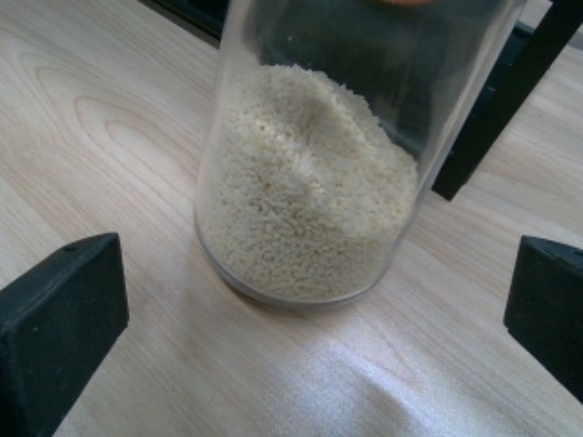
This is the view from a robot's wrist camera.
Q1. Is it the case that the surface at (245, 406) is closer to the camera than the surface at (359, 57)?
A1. No.

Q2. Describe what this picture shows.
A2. A clear container partly filled with pale grains stands on a light wood-grain surface, with dark gripper fingers at the left and right edges.

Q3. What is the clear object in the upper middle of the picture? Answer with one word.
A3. Jar

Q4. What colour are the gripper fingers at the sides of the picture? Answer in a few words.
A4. Black

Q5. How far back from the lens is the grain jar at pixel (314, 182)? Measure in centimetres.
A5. 10.1

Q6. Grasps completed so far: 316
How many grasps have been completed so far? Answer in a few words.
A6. 316 grasps

